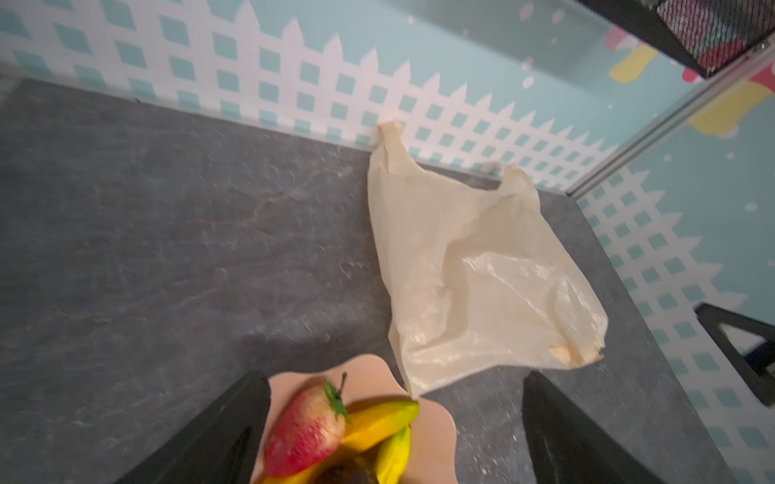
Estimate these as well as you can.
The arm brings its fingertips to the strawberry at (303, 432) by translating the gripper 2.7 in left, 5.6 in down and 2.6 in forward.
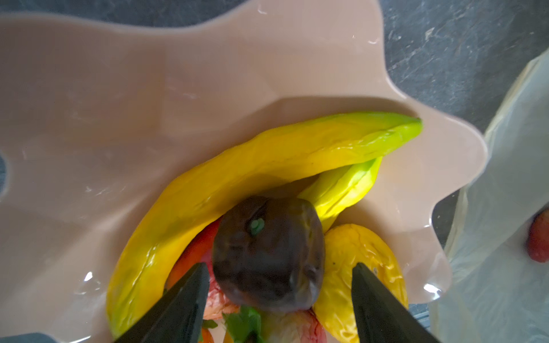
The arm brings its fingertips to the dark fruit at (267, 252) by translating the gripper 0.1 in left, 0.7 in up and 0.1 in back.
